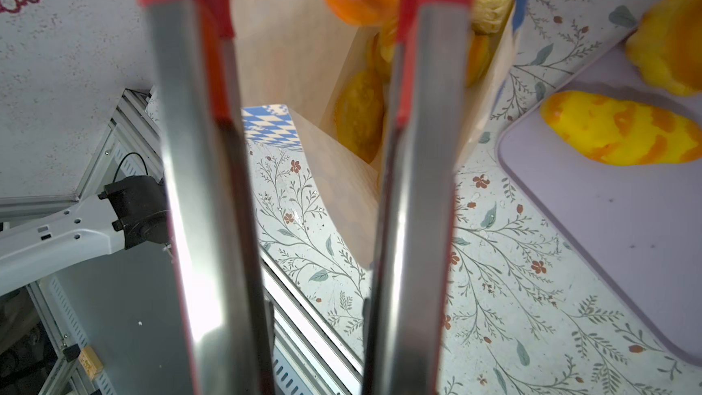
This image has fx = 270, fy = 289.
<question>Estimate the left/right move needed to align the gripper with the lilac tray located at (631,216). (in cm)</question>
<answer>Right 32.3 centimeters.</answer>
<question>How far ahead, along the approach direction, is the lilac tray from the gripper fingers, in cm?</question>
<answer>Approx. 16.0 centimeters.</answer>
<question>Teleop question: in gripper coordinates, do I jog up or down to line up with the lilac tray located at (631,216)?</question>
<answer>Down.</answer>
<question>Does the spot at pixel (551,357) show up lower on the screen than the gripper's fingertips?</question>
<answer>Yes.</answer>
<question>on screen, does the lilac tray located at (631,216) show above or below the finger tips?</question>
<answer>Above.</answer>
